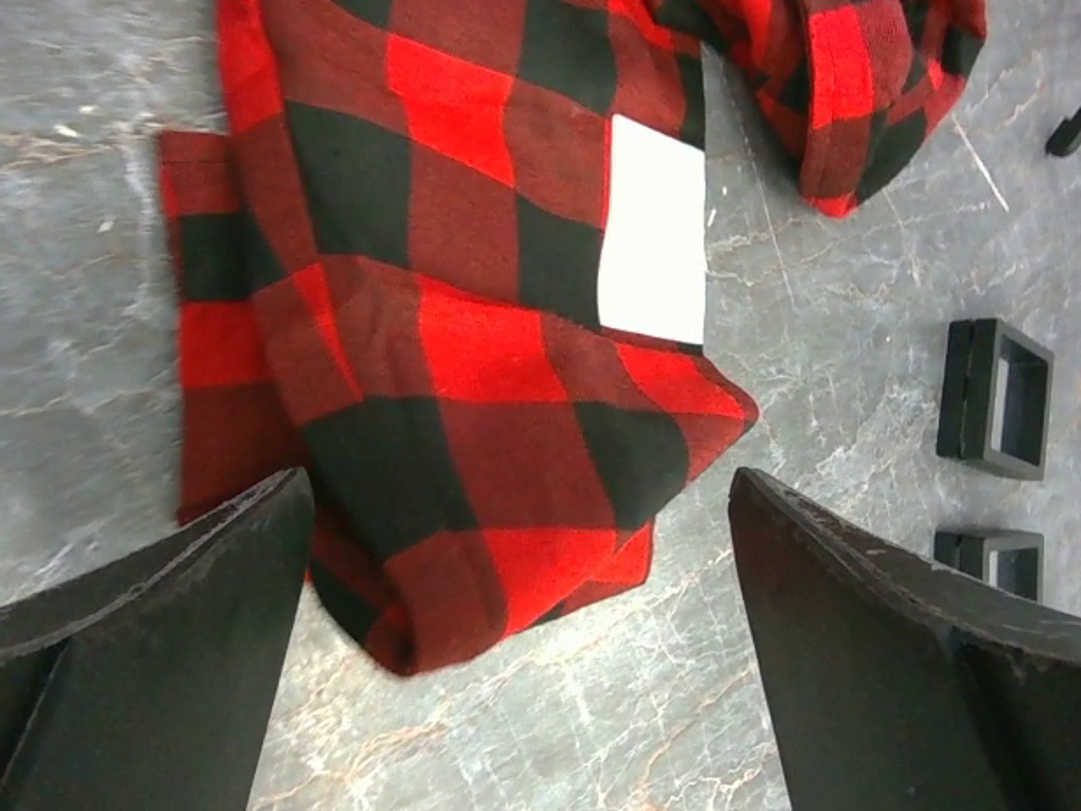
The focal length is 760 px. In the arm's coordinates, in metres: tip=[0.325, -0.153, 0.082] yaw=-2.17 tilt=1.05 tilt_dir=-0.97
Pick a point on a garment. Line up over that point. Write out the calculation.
Garment: at (427, 353)
Spot straight below the gripper: (463, 481)
Error right in the picture: about -0.001 m
Error up in the picture: about 0.030 m
Picture right, in the arm's axes = (cos(yaw), sin(yaw)) = (cos(-2.17), sin(-2.17)) = (-0.564, -0.826)
Picture up, in the arm's axes = (-sin(yaw), cos(yaw)) = (0.826, -0.564)
Move = error right * picture right + error up * picture up = -0.001 * (-0.564, -0.826) + 0.030 * (0.826, -0.564) = (0.025, -0.016) m
Goal = tip + move = (0.325, -0.153) + (0.025, -0.016) = (0.350, -0.169) m
Distance to move = sqrt(0.025^2 + (-0.016)^2) = 0.030 m
Already lined up (within 0.02 m)? 0.030 >= 0.02, so no
